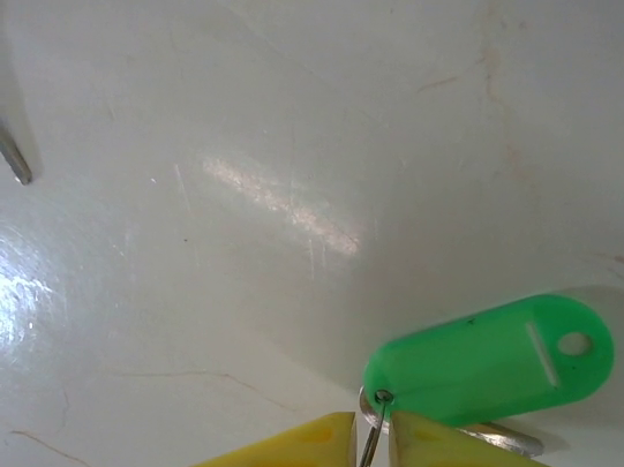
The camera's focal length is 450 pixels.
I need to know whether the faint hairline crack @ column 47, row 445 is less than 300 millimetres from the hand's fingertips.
yes
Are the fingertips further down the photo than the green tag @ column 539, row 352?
yes
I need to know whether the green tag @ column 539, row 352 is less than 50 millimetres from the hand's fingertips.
yes
